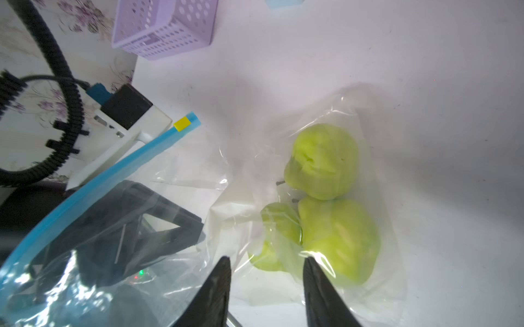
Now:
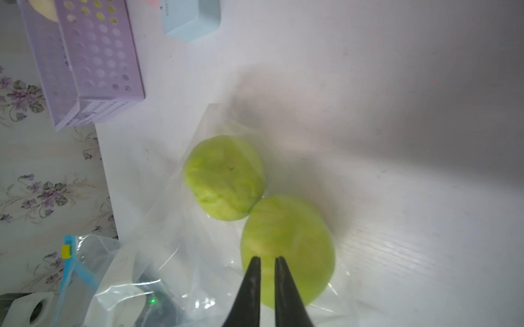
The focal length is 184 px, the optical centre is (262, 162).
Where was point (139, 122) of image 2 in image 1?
[193, 63]
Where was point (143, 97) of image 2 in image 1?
[208, 44]
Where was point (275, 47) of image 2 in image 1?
[341, 22]
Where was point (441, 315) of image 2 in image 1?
[416, 204]
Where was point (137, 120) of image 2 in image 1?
[192, 61]
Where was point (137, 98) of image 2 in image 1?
[203, 43]
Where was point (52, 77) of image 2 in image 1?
[126, 7]
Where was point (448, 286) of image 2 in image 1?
[424, 181]
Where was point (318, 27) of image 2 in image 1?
[375, 14]
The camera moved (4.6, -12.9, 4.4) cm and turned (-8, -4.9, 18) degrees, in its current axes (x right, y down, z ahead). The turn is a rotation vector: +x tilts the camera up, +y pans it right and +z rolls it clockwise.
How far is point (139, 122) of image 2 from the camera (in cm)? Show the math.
Match in image 1: (193, 63)
Lens distortion: small, but non-square pixels can throw off triangulation
Depth ≈ 32.8 cm
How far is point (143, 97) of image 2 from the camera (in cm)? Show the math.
Match in image 1: (208, 44)
Lens distortion: small, but non-square pixels can throw off triangulation
Depth ≈ 29.5 cm
